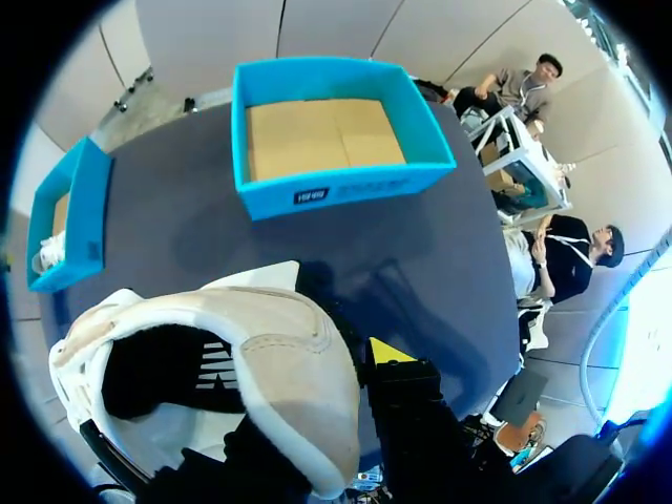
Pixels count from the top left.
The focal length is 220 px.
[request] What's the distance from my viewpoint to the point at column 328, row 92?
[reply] Measured from the camera, the point at column 328, row 92 is 42.6 centimetres away.
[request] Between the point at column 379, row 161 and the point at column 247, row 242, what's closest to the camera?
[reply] Looking at the point at column 379, row 161 and the point at column 247, row 242, what sits nearer the lens is the point at column 247, row 242.
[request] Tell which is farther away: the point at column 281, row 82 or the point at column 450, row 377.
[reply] As for the point at column 281, row 82 and the point at column 450, row 377, the farther away is the point at column 450, row 377.
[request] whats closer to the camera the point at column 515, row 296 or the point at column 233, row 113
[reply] In the comparison between the point at column 515, row 296 and the point at column 233, row 113, the closer to the camera is the point at column 233, row 113.
